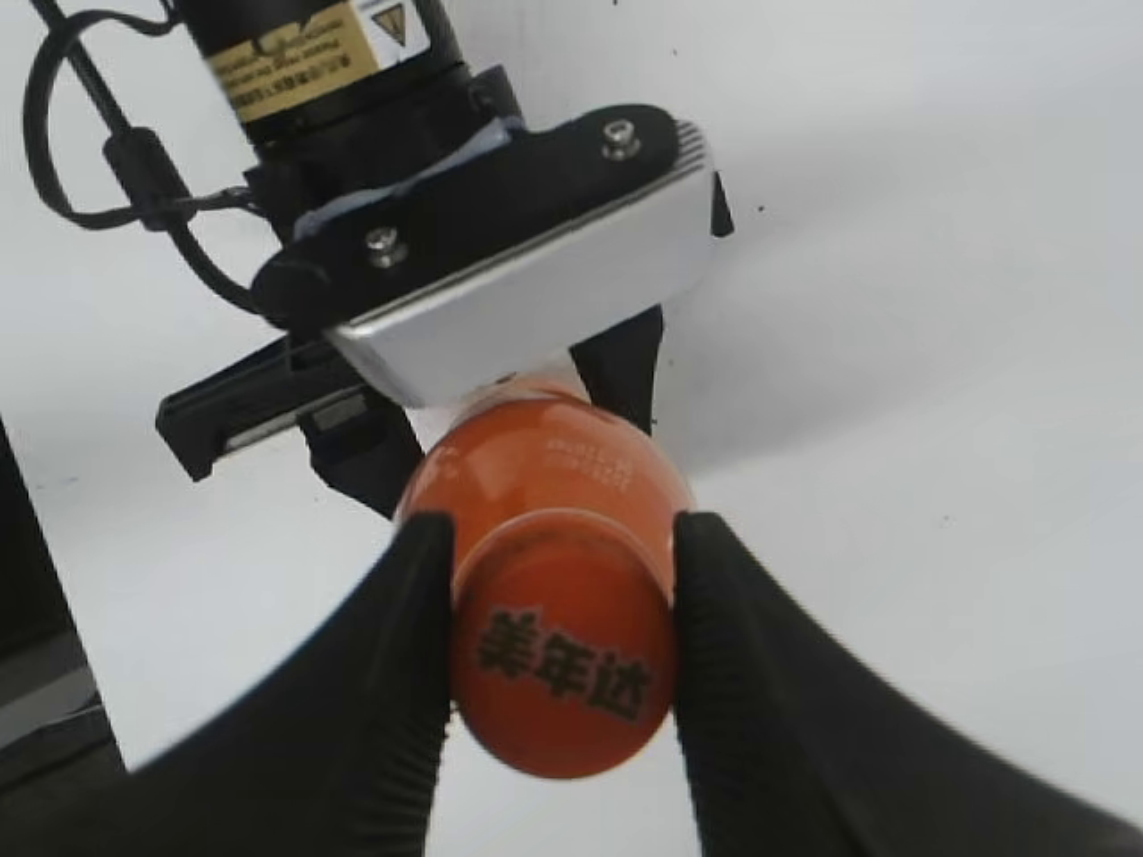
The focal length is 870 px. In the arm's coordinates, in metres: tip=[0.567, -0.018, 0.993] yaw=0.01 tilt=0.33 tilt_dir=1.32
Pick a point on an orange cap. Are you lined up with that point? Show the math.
Orange cap: pixel (567, 666)
Where the gripper would land: (567, 580)
Error right in the image ≈ -0.001 m
Error up in the image ≈ -0.011 m
Image right, in the arm's axes = (cos(yaw), sin(yaw)) = (cos(0.01), sin(0.01)) = (1.000, 0.010)
Image up, in the arm's axes = (-sin(yaw), cos(yaw)) = (-0.010, 1.000)
Move = error right × image right + error up × image up = -0.001 × (1.000, 0.010) + (-0.011) × (-0.010, 1.000) = (-0.001, -0.011) m
Goal = tip + move = (0.567, -0.018) + (-0.001, -0.011) = (0.566, -0.029) m
Distance to move = √((-0.001)² + (-0.011)²) = 0.011 m
Lined up (within 0.02 m)? 0.011 < 0.02, so yes
